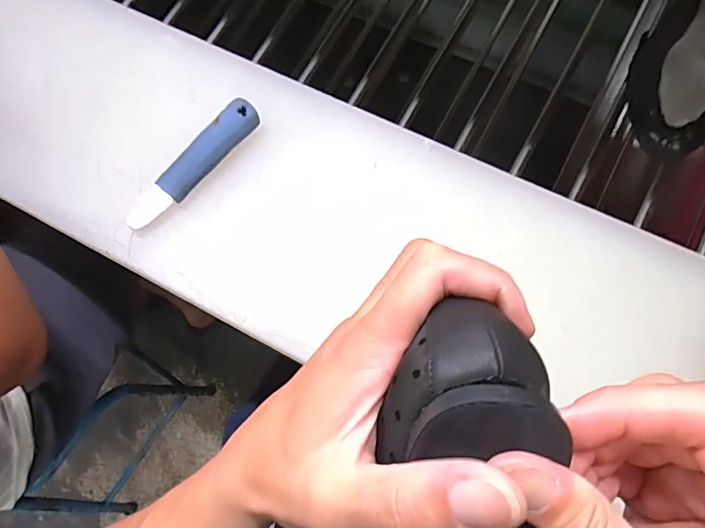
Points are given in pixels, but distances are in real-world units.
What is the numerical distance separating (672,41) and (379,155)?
296 millimetres

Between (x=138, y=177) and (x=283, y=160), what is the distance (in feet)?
0.446

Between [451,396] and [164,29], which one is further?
[164,29]

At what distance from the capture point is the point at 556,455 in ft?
0.522

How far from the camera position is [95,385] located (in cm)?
59.7

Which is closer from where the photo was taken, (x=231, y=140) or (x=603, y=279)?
(x=603, y=279)

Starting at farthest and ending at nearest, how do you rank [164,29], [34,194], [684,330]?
[164,29], [34,194], [684,330]

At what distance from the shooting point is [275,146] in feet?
1.529

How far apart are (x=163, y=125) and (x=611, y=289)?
429mm

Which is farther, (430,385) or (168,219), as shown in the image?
(168,219)

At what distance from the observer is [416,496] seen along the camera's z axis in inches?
5.44

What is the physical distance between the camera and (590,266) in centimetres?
41.2

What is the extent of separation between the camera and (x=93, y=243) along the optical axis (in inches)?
17.05

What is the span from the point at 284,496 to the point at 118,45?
1.617 ft

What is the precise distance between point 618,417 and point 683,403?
0.019 meters

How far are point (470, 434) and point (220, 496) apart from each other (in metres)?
0.124

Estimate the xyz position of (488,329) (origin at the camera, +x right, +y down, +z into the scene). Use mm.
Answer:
(47, 23, 170)

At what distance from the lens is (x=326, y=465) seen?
0.172 metres

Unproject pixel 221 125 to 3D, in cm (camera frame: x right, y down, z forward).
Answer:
(-12.2, -12.6, 45.4)

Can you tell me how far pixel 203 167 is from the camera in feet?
1.473

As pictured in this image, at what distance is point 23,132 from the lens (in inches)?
17.66

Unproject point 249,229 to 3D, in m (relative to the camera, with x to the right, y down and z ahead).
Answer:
(-0.094, -0.030, 0.439)

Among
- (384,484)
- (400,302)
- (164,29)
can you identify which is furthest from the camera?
(164,29)
